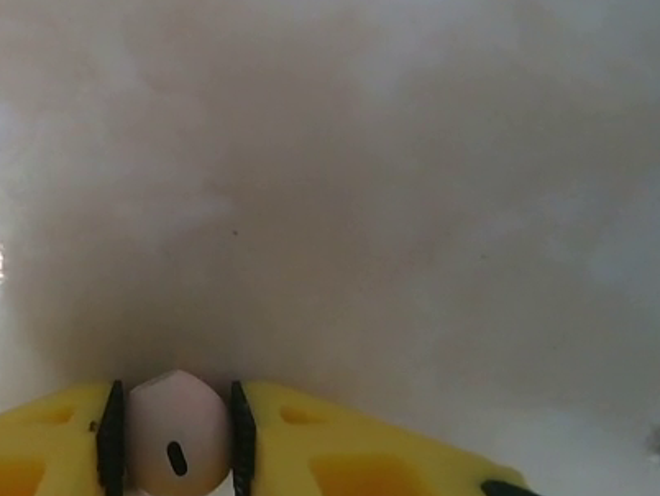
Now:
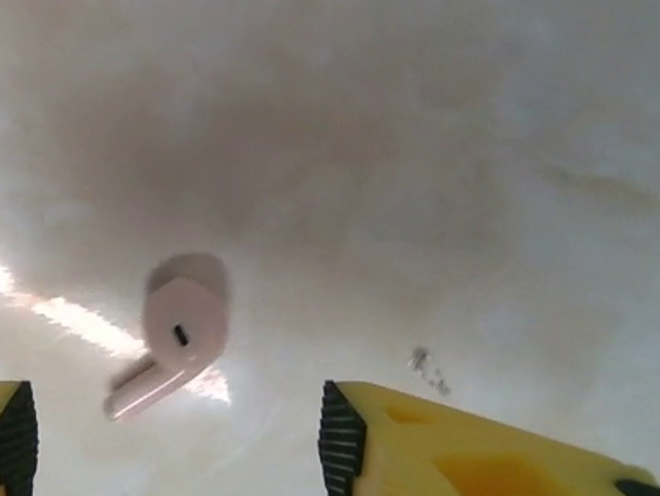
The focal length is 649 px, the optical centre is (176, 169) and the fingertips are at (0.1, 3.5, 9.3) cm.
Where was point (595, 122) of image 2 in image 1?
out of view
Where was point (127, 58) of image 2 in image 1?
out of view
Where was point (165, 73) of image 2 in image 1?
[368, 22]
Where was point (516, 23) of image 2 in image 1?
out of view
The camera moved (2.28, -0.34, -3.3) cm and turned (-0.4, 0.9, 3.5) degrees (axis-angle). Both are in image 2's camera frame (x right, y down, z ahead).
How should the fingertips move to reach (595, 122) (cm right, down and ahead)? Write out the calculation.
Same point in image 1: out of view, so can't triangulate
Depth by eye ≈ 11.4 cm
Right of the camera = (x − centre x) × depth ÷ focal length = (595 − 176) × 11.4 ÷ 649 = 7.4 cm
Down from the camera = (y − centre y) × depth ÷ focal length = (122 − 169) × 11.4 ÷ 649 = -0.8 cm
From the fingertips = (right, down, depth) − fingertips = (7.4, -0.8, 11.4) − (0.1, 3.5, 9.3) = (7.3, -4.3, 2.1) cm
If I closed now, would that point be between the fingertips? no
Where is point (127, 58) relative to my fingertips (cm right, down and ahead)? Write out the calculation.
Same point in image 1: out of view, so can't triangulate
Depth by eye ≈ 11.2 cm
Right of the camera = (x − centre x) × depth ÷ focal length = (127 − 176) × 11.2 ÷ 649 = -0.8 cm
Down from the camera = (y − centre y) × depth ÷ focal length = (58 − 169) × 11.2 ÷ 649 = -1.9 cm
From the fingertips = (right, down, depth) − fingertips = (-0.8, -1.9, 11.2) − (0.1, 3.5, 9.3) = (-0.9, -5.4, 1.9) cm
If I closed now, would that point be between the fingertips? no
